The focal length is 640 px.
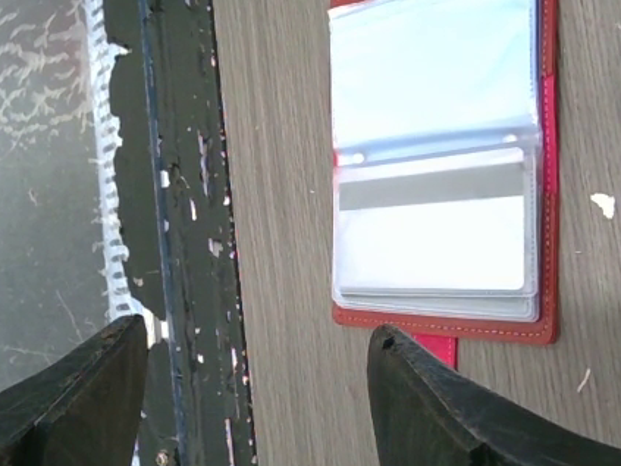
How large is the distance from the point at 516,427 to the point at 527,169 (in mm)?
172

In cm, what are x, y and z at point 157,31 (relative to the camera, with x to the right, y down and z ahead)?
(-9.8, -12.8, 40.3)

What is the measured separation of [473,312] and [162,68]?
254mm

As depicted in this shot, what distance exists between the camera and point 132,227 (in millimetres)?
411

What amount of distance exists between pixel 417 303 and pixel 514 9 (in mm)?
121

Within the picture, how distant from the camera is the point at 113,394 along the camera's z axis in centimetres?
11.6

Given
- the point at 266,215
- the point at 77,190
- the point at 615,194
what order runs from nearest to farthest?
the point at 615,194, the point at 266,215, the point at 77,190

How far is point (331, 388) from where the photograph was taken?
31.1 cm

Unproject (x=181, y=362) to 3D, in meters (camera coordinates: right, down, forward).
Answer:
(-0.080, 0.079, 0.382)

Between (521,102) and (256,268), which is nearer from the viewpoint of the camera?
(521,102)

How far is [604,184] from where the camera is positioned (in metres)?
0.236

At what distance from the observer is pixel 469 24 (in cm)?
26.1

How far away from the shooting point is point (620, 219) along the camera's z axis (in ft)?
0.763

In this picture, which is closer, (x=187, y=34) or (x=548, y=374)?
(x=548, y=374)

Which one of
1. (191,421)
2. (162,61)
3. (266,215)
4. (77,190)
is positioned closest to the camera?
(266,215)

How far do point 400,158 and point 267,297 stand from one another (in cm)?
10.9

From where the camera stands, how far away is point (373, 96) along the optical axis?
288 mm

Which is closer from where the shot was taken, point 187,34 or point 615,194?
point 615,194

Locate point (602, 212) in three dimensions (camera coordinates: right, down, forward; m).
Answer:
(0.105, -0.007, 0.236)

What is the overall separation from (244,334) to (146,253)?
0.096 m

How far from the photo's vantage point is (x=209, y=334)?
0.368 m

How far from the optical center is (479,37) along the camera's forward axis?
25.9cm
